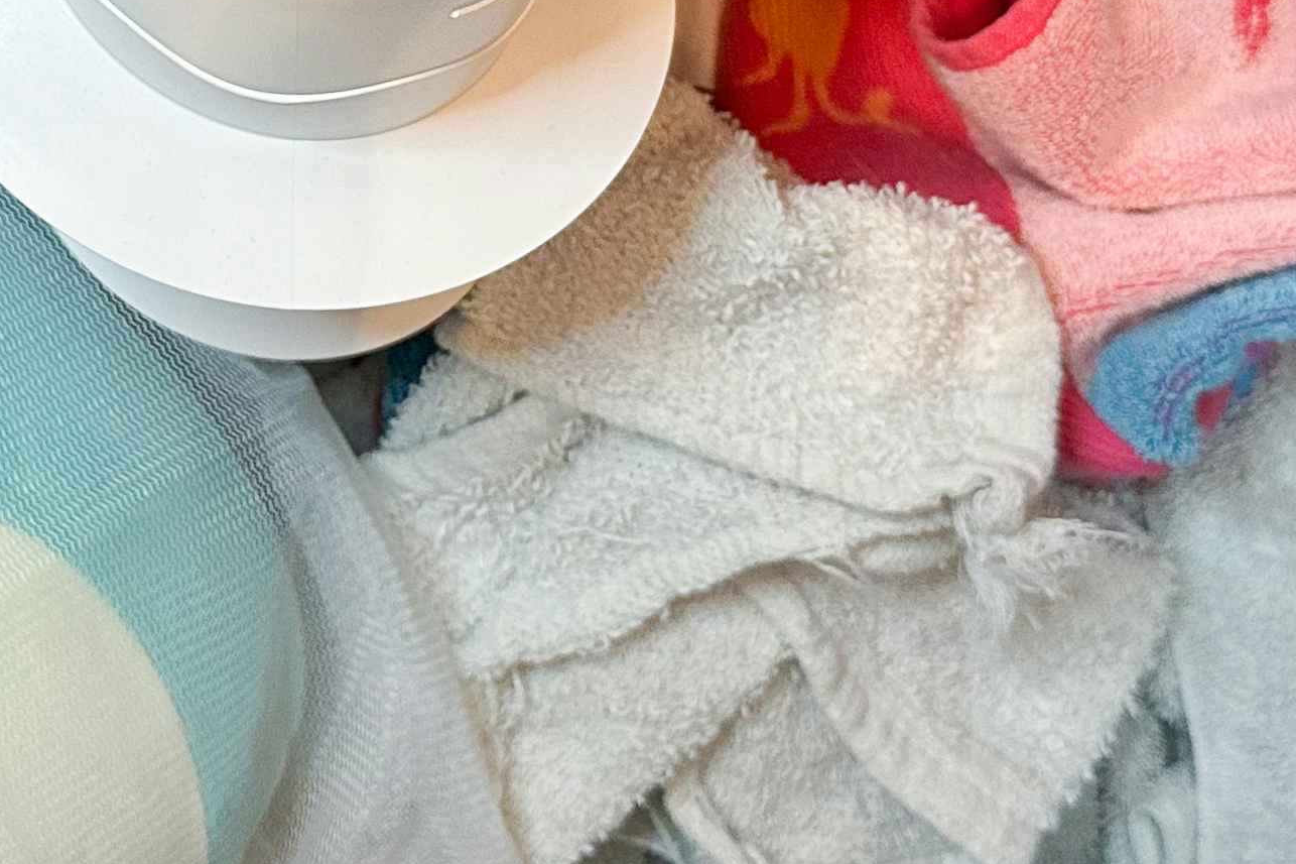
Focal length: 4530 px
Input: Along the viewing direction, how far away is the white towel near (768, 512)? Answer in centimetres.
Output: 78 centimetres
